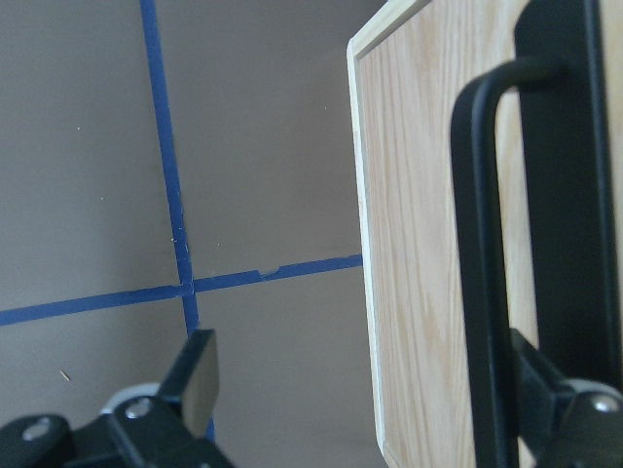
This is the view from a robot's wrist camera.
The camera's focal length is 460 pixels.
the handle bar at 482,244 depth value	5.1 inches
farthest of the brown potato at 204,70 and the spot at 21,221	Not in the image
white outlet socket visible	No
